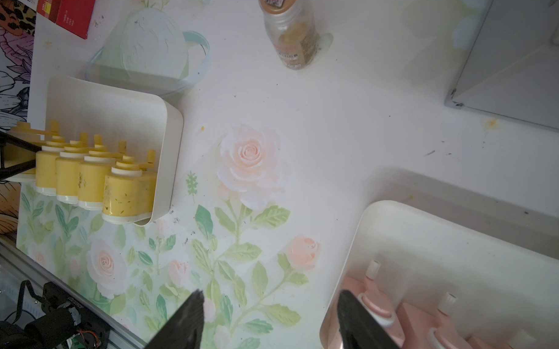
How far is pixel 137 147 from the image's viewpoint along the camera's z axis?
13.84 inches

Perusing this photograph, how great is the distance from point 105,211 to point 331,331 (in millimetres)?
312

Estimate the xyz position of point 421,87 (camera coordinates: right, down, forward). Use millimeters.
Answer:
(160, -91, 243)

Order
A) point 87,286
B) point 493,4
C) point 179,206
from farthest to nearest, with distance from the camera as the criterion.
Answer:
point 87,286
point 179,206
point 493,4

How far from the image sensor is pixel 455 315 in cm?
23.7

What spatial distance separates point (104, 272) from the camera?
393 millimetres

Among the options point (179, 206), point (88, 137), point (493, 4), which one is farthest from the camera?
point (88, 137)

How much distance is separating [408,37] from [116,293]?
0.612 metres

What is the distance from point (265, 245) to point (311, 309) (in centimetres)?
10.4

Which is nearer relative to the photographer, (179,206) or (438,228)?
(438,228)

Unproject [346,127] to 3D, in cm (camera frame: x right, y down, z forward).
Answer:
(8.4, -5.5, 26.5)

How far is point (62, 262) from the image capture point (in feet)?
1.403

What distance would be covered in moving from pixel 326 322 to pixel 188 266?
0.233 metres

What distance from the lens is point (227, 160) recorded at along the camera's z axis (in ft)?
1.017

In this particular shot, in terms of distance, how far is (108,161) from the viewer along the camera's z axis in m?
0.290

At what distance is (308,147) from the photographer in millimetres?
278

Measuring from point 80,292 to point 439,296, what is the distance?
2.130 feet

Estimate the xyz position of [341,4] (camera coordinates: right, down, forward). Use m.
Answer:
(0.075, -0.193, 0.262)

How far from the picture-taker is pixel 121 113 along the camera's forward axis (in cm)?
35.8

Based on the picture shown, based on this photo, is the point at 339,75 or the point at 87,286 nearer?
the point at 339,75

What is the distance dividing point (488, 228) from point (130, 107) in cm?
53.0

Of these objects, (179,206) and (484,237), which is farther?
(179,206)

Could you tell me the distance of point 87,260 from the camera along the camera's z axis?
405mm
